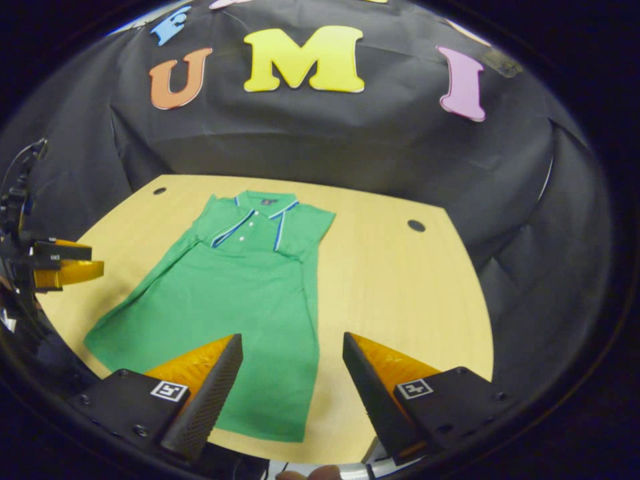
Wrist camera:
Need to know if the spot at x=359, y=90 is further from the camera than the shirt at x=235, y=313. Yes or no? yes
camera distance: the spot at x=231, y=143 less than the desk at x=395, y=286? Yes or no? no
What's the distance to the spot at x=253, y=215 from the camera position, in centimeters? 51.1cm
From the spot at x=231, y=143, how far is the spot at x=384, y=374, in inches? 29.7in
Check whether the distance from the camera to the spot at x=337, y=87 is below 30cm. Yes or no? no
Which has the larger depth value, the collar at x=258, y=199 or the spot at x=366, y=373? the collar at x=258, y=199
